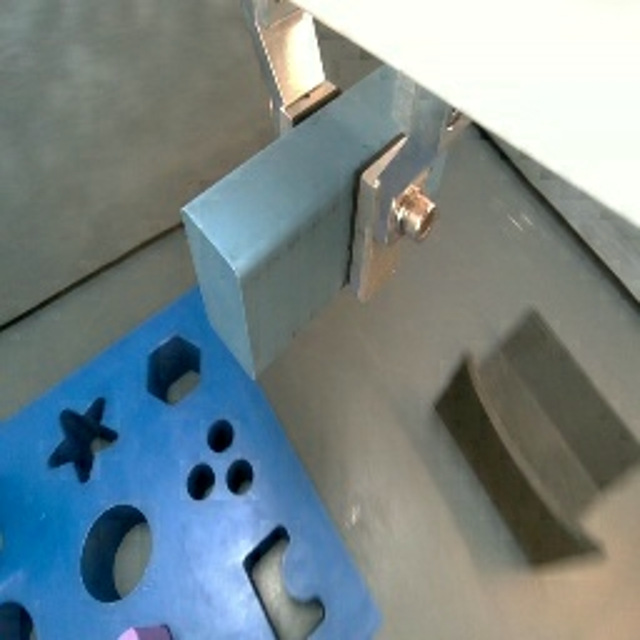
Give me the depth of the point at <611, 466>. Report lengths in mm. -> 307 millimeters
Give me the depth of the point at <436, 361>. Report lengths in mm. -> 359 millimeters
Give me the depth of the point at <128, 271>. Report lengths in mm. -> 385 millimeters
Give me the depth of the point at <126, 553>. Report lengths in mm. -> 286 millimeters
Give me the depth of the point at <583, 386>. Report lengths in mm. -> 318 millimeters
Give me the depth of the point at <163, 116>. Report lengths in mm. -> 376 millimeters
